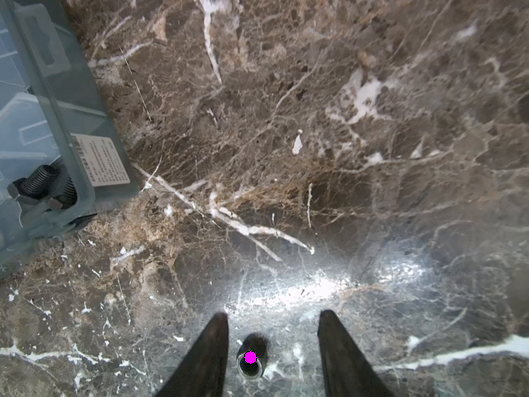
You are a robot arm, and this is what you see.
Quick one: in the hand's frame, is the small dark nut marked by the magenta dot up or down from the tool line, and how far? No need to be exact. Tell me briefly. That's 8cm down, gripper frame.
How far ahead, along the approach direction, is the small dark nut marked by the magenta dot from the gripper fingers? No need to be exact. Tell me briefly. The small dark nut marked by the magenta dot: 3cm.
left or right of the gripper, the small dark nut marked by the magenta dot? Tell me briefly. The small dark nut marked by the magenta dot? left.
